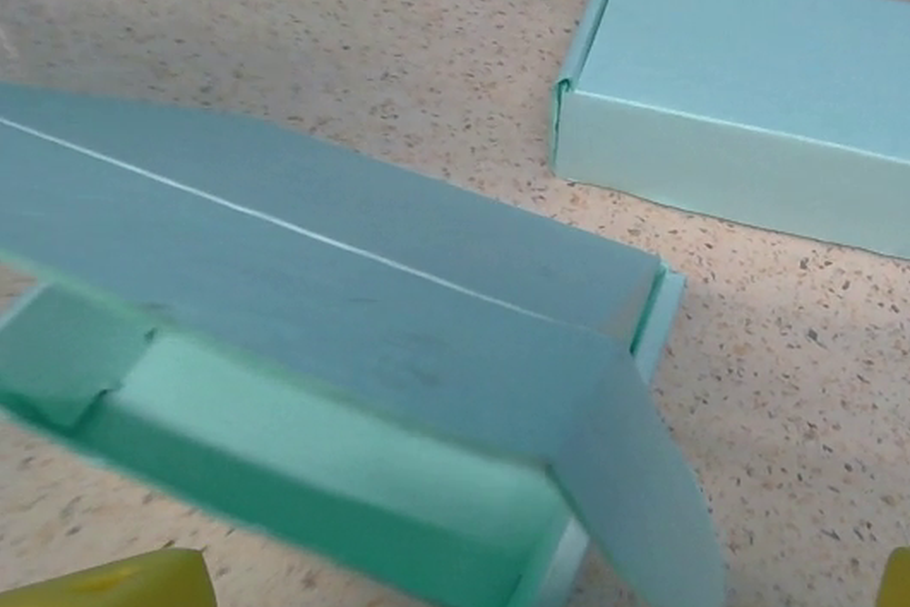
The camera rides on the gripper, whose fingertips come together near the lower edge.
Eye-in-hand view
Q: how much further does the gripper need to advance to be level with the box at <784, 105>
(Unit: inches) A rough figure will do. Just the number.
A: 7
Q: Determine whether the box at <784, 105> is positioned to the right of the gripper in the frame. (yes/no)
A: yes
